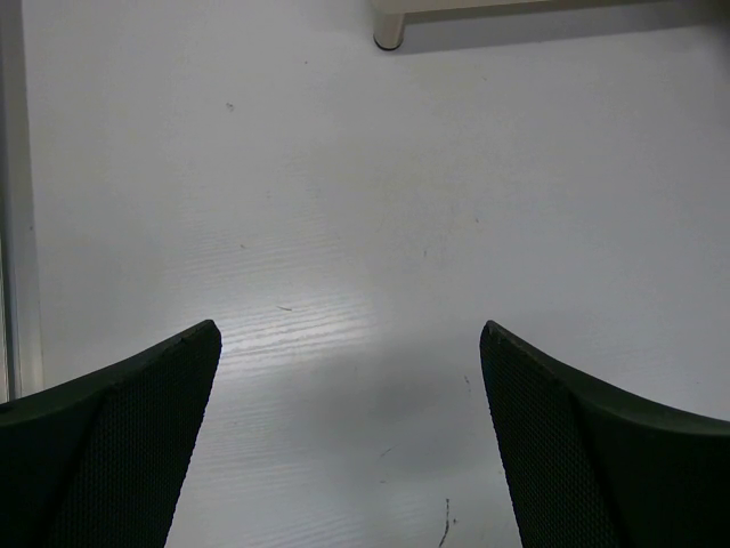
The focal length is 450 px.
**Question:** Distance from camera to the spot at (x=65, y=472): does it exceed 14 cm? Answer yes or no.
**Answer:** no

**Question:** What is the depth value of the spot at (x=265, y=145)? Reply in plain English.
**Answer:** As far as I can tell, the spot at (x=265, y=145) is 35.5 cm from the camera.

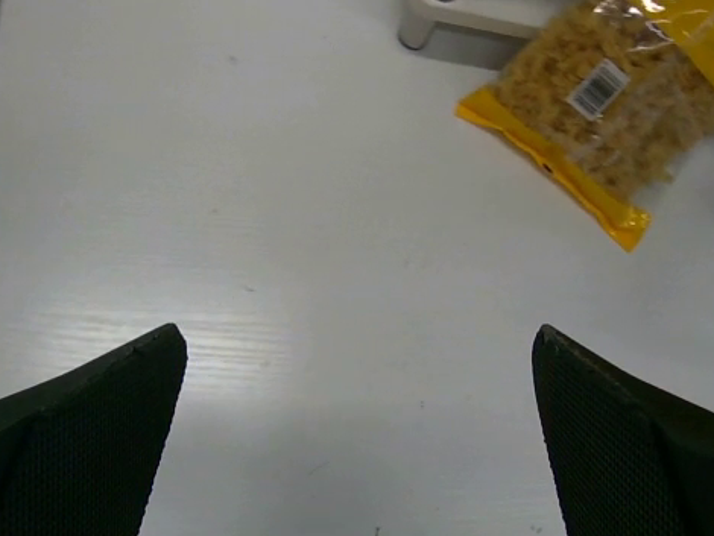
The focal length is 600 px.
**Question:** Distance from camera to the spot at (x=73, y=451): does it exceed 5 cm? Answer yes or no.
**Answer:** yes

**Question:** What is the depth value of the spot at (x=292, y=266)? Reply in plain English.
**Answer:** As far as I can tell, the spot at (x=292, y=266) is 41.8 cm from the camera.

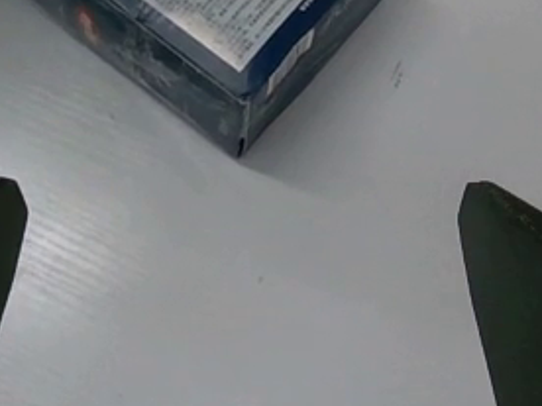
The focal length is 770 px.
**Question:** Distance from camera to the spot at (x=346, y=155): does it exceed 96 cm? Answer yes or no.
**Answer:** no

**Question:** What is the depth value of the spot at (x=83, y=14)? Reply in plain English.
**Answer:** As far as I can tell, the spot at (x=83, y=14) is 38.1 cm from the camera.

